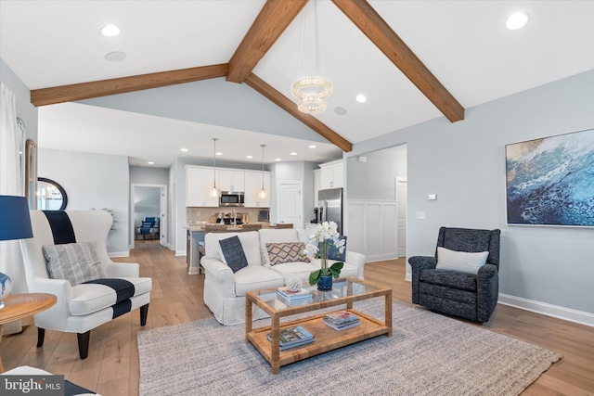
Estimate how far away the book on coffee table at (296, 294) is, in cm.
243.8
